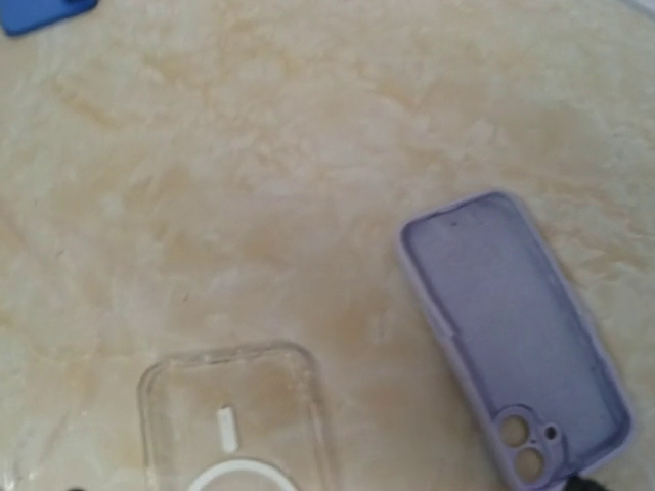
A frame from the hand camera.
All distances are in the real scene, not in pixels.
A straight line from the spot at (463, 130) to the spot at (610, 411) would be 17.8 centimeters long.
A straight line from the spot at (250, 94) to the spot at (130, 93) would be 7.4 centimeters long.
A straight line from the spot at (231, 426) to the spot at (314, 297) would be 7.4 centimeters long.
The camera is separated from the spot at (231, 426) by 22.9 centimeters.
The spot at (463, 130) sits 30.4 centimeters from the camera.
Comparing the spot at (250, 94) with the spot at (314, 297), the object at greater depth is the spot at (250, 94).
The range from the camera to the spot at (610, 411) is 23.9 centimeters.
